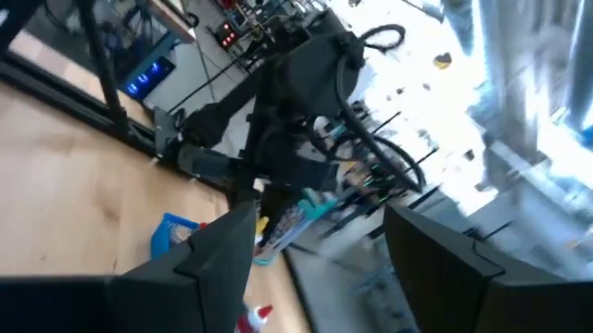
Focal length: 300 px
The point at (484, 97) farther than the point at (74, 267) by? 3.56 meters.
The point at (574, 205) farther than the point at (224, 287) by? 3.46 meters.
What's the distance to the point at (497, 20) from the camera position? It's 3.58 meters away.
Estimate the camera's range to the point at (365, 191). About 3.70 meters from the camera.
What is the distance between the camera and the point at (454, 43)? I'd say 3.95 meters.
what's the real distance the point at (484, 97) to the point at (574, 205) Estimated: 1.64 meters.
